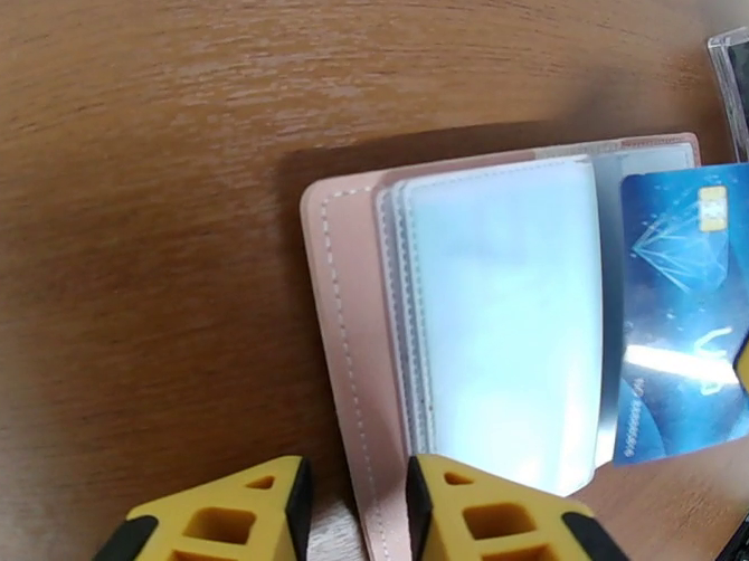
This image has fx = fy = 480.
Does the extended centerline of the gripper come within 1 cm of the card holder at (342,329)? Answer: nope
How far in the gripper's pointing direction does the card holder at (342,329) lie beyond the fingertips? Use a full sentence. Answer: The card holder at (342,329) lies ahead of the gripper tips, along the gripper axis, by 0.013 m.
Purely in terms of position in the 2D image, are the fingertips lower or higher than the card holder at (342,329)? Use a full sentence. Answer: The fingertips are lower in the 2D image.
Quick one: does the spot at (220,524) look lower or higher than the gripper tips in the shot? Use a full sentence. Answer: The spot at (220,524) is lower in the shot.
